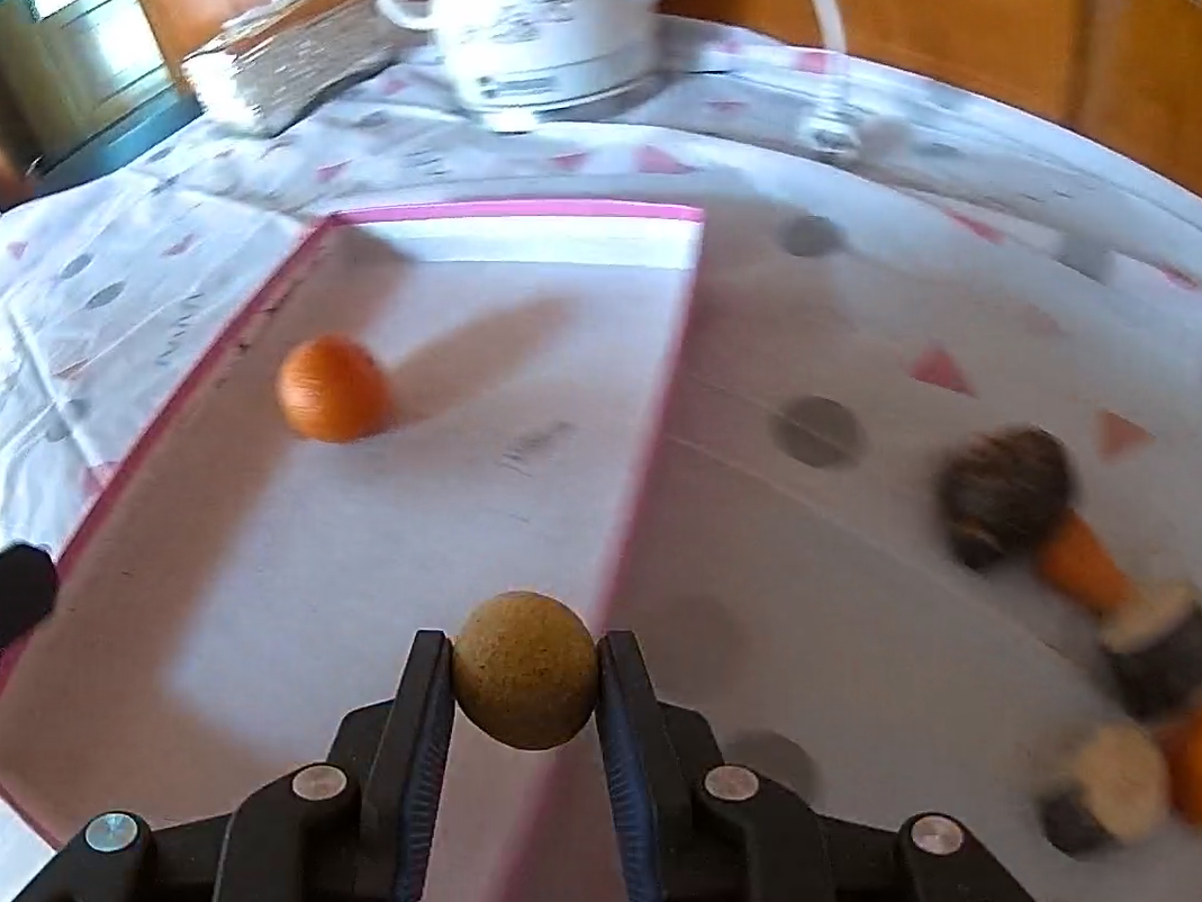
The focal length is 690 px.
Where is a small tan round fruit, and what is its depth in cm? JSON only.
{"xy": [524, 673], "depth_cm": 10.4}
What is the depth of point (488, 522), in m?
0.217
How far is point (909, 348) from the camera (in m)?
0.233
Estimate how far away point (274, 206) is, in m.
0.424
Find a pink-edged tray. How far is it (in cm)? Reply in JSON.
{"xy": [657, 403], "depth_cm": 19.8}
